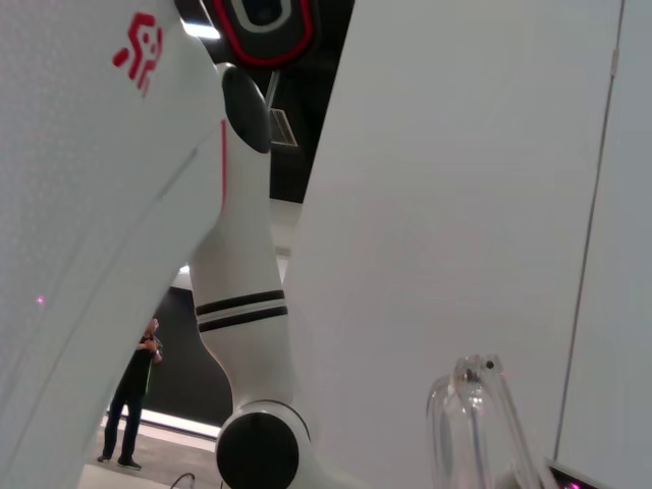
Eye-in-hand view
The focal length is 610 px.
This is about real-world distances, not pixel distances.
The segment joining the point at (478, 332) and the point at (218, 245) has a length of 46.0 centimeters.
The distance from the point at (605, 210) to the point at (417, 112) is 28.5 centimeters.
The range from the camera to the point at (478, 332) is 79.5 centimeters.
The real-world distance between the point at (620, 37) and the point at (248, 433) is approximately 74.5 centimeters.
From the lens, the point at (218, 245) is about 43.8 centimeters away.
